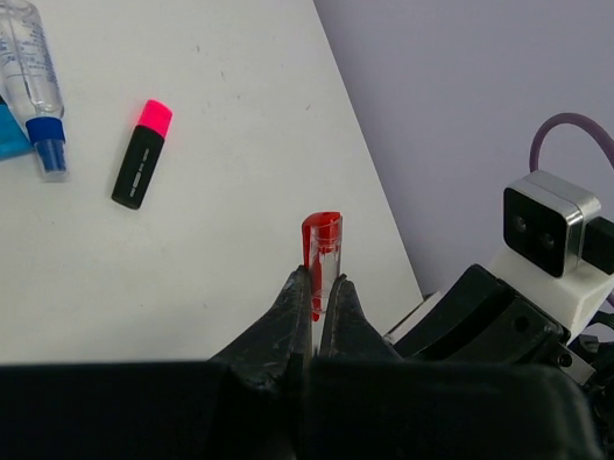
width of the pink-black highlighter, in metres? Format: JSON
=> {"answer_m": 0.026}
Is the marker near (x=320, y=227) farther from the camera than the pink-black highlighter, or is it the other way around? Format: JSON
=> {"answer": "pink-black highlighter"}
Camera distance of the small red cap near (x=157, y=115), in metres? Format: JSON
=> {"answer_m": 0.410}
